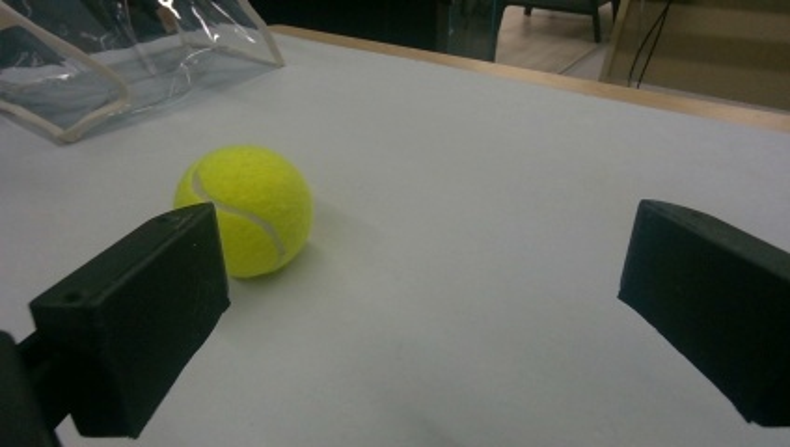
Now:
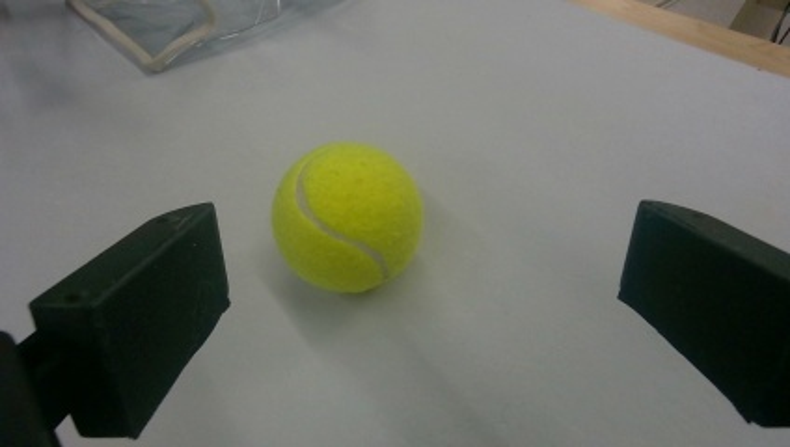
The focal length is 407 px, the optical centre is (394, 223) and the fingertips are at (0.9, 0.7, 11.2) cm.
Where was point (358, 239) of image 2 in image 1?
[248, 210]
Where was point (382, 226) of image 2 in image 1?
[269, 198]
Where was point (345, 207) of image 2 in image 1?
[234, 184]
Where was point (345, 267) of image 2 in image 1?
[239, 238]
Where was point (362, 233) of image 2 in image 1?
[251, 205]
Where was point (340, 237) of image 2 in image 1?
[231, 211]
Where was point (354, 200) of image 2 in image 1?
[242, 178]
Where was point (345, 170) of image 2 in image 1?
[234, 157]
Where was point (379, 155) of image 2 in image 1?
[266, 151]
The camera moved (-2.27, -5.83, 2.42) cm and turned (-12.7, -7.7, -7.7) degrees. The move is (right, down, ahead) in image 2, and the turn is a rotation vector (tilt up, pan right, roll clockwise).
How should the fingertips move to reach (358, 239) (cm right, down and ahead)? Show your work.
Same point in image 1: (248, 210)
Lens distortion: small
With the camera's turn undone = (248, 210) rotated by (12.7, 7.7, 7.7) degrees = (312, 104)
Parallax in y = 104 - 239 = -135 px
Pixels from centre = 104 - 223 = -119 px
Depth = (focal length * move down - pixels from centre * move ahead) / parallax = (407 * (-5.83) - (-119) * 2.42) / (-135) = (-2372.81 - (-287.98)) / (-135) = -2084.83 / (-135) = 15.4 cm
Right of the camera = (x - centre x) * depth / focal length = (358 - 394) * 15.4 / 407 = -1.4 cm
Down from the camera = (y - centre y) * depth / focal length = (239 - 223) * 15.4 / 407 = 0.6 cm
Offset = (right, down, depth) - fingertips = (-1.4, 0.6, 15.4) - (0.9, 0.7, 11.2) = (-2.3, -0.1, 4.2) cm
Would closing now pinch that exact spot? no
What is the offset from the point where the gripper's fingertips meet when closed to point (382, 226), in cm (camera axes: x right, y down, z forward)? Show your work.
Same point in image 1: (269, 198)
Lens distortion: small
With the camera's turn undone = (269, 198) rotated by (12.7, 7.7, 7.7) degrees = (333, 94)
Parallax in y = 94 - 226 = -132 px
Pixels from centre = 94 - 223 = -129 px
Depth = (focal length * move down - pixels from centre * move ahead) / parallax = (407 * (-5.83) - (-129) * 2.42) / (-132) = (-2372.81 - (-312.18)) / (-132) = -2060.63 / (-132) = 15.6 cm
Right of the camera = (x - centre x) * depth / focal length = (382 - 394) * 15.6 / 407 = -0.5 cm
Down from the camera = (y - centre y) * depth / focal length = (226 - 223) * 15.6 / 407 = 0.1 cm
Offset = (right, down, depth) - fingertips = (-0.5, 0.1, 15.6) - (0.9, 0.7, 11.2) = (-1.4, -0.6, 4.4) cm
Would closing now pinch that exact spot? no
